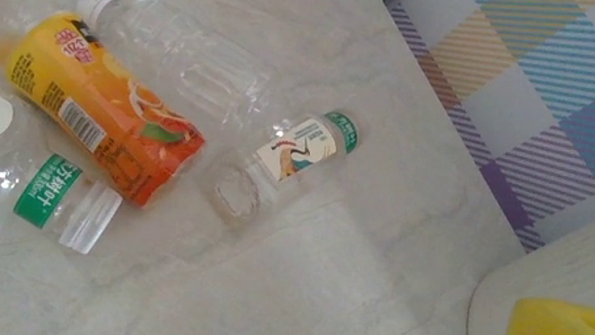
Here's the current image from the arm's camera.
Operator: Would the left-right distance between the green label near <46, 191> and the small green-capped bottle near <293, 155> start shrinking if the green label near <46, 191> rolled toward the left of the picture?
Robot: No
Operator: A person stands in front of the camera, facing it. Which of their hands, right or left, is nearer to the green label near <46, 191>?
Robot: Right
Operator: Printed on a clear overhead transparency and flipped over, which side of the orange-labelled bottle near <100, 112> would the small green-capped bottle near <293, 155> show up on, left or right?
Robot: Left
